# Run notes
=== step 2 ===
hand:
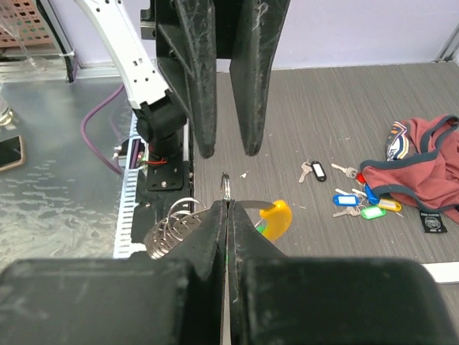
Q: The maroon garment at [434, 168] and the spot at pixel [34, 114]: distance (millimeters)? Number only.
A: 852
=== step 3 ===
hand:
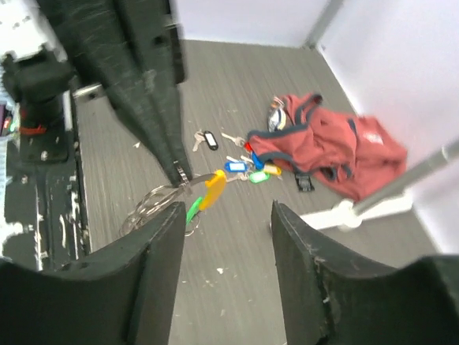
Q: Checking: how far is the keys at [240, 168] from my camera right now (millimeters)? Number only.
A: 632
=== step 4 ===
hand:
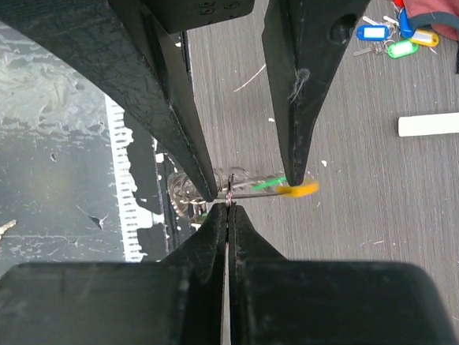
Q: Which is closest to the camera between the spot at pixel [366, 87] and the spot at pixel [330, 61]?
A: spot at pixel [330, 61]
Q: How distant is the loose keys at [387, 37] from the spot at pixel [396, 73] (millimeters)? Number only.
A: 57
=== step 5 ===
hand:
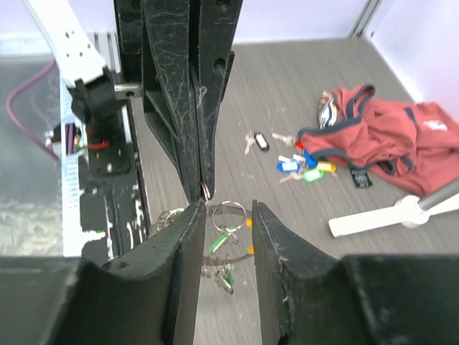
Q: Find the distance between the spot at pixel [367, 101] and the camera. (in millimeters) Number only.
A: 691
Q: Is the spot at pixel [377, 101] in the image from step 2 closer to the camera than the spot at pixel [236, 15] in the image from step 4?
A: No.
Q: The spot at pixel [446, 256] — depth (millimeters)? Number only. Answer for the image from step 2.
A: 518
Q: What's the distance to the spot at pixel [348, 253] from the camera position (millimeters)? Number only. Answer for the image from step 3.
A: 85
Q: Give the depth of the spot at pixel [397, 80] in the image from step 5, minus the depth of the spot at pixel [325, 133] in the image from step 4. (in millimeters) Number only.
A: 353
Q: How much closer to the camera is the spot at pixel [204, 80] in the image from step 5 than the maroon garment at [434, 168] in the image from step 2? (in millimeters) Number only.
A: 387
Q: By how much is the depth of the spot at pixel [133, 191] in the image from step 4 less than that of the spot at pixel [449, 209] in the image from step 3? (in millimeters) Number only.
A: 193
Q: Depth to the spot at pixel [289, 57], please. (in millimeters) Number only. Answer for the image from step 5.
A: 818
